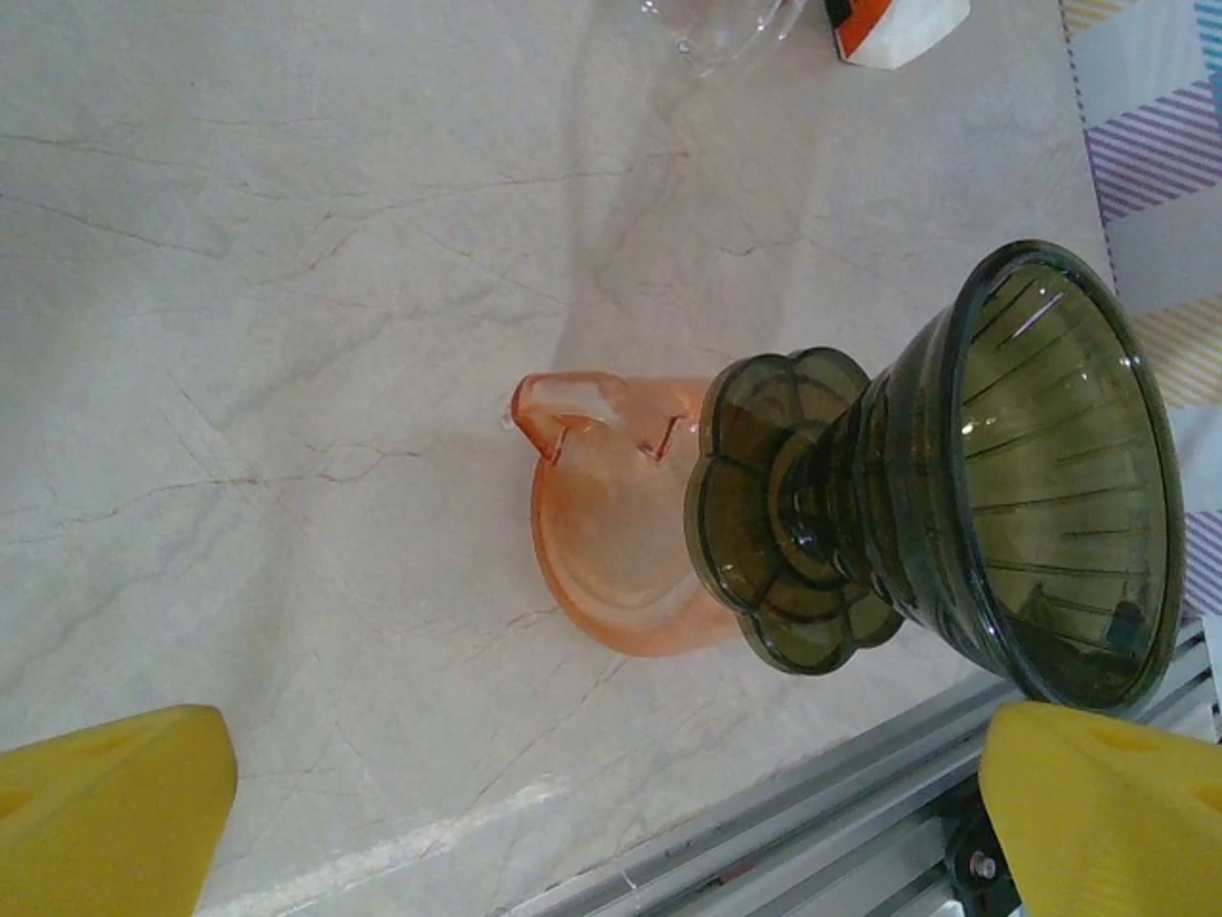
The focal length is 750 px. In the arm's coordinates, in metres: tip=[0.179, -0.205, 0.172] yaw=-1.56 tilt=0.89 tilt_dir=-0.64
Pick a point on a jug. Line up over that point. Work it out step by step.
Jug: at (613, 438)
Spot straight below the gripper: (277, 678)
Gap right in the picture ≈ 0.072 m
Gap up in the picture ≈ 0.067 m
Picture right, in the arm's axes = (cos(yaw), sin(yaw)) = (cos(-1.56), sin(-1.56)) = (0.011, -1.000)
Picture up, in the arm's axes = (-sin(yaw), cos(yaw)) = (1.000, 0.011)
Move = gap right * picture right + gap up * picture up = 0.072 * (0.011, -1.000) + 0.067 * (1.000, 0.011) = (0.068, -0.071) m
New position = tip + move = (0.179, -0.205) + (0.068, -0.071) = (0.247, -0.276) m
Length of the move = sqrt(0.068^2 + (-0.071)^2) = 0.098 m
Lined up before the move (within 0.02 m)? 0.098 >= 0.02, so no
